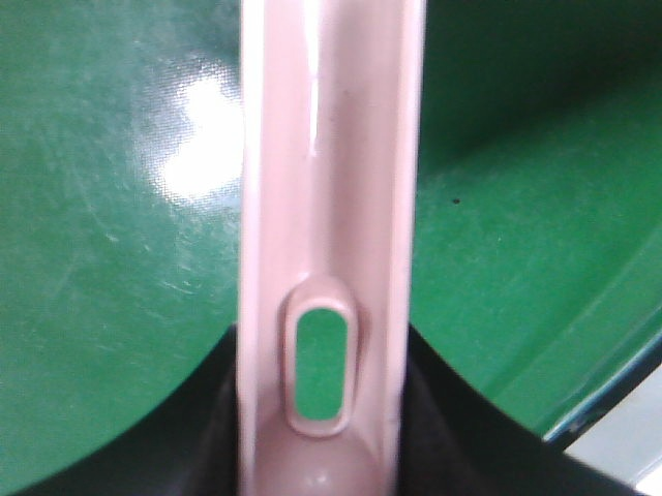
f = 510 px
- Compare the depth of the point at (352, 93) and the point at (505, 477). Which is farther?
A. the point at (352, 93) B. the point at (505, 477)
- A. the point at (352, 93)
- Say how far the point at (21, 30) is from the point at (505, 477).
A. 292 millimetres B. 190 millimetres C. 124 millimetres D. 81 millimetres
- B. 190 millimetres
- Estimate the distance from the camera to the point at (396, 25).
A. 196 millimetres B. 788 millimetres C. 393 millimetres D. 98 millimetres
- D. 98 millimetres
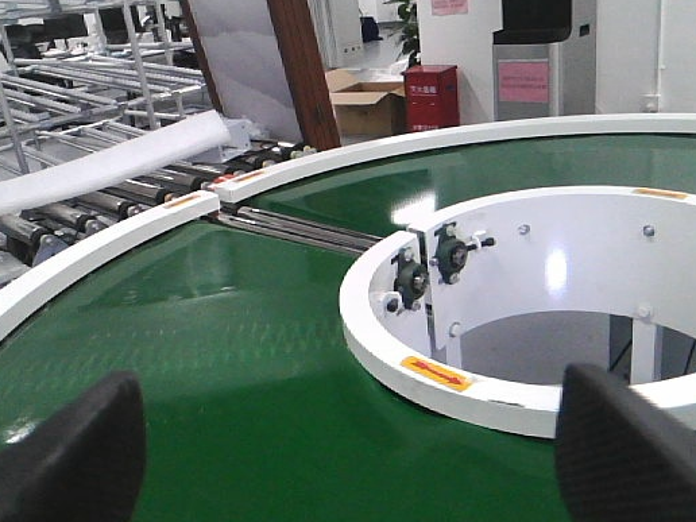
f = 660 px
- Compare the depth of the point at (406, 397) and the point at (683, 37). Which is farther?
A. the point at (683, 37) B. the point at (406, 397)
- A. the point at (683, 37)
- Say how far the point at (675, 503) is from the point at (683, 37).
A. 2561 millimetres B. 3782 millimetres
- B. 3782 millimetres
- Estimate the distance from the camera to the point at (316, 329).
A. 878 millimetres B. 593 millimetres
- A. 878 millimetres
